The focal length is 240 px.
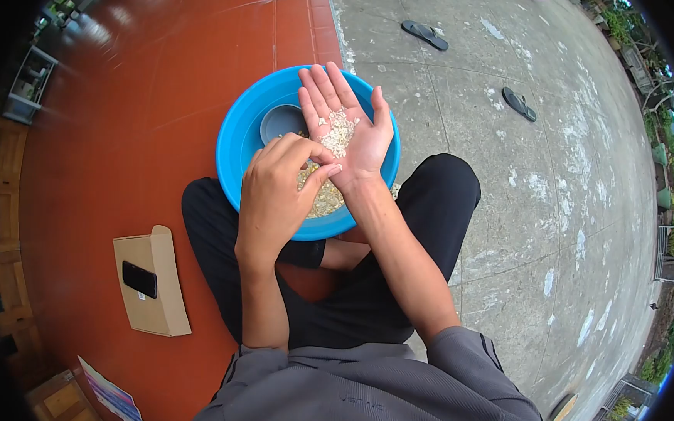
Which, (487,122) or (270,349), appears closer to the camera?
(270,349)

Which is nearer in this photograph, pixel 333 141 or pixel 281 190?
pixel 281 190

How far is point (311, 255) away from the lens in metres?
0.513

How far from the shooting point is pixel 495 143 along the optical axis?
90.1cm

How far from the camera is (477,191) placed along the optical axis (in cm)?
36.3

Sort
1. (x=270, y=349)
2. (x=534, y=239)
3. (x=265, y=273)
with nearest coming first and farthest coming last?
(x=265, y=273) → (x=270, y=349) → (x=534, y=239)

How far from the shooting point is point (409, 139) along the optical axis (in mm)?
892

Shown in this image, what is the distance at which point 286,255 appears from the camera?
534mm

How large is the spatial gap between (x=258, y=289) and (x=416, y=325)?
25.3 centimetres

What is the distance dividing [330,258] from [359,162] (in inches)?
11.59

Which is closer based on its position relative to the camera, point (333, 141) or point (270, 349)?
point (333, 141)

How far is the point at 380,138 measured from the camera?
28.0cm

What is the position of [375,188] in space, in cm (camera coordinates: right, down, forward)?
(5.0, -2.8, 30.2)

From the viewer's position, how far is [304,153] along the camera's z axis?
0.244 m

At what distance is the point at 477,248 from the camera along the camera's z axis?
88.1cm

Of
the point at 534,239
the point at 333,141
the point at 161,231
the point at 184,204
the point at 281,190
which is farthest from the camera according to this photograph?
the point at 534,239

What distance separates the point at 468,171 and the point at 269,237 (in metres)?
0.330

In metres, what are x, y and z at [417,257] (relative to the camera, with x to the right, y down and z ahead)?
(0.113, 0.066, 0.316)

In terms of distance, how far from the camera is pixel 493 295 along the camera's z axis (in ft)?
2.889

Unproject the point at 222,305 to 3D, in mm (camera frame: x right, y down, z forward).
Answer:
(-258, 213, 459)

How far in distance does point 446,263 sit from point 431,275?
63 millimetres

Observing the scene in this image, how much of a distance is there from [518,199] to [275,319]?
3.759 ft

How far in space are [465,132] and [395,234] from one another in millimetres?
853
